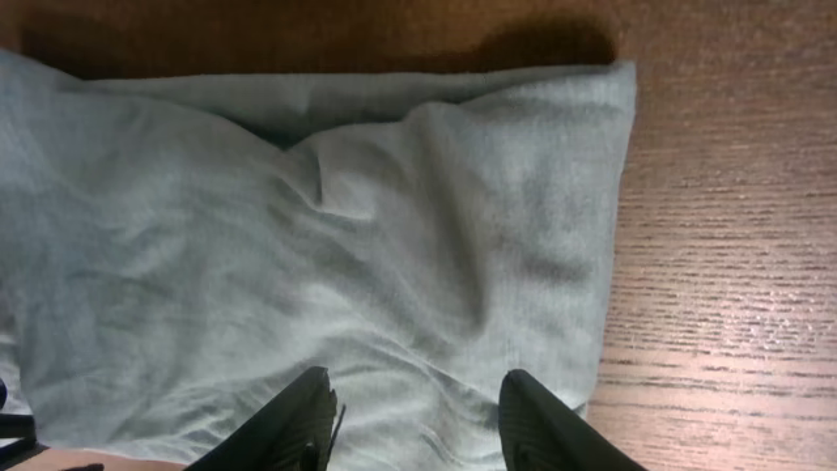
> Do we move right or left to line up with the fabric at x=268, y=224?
left
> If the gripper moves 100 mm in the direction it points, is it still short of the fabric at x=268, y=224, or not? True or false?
false
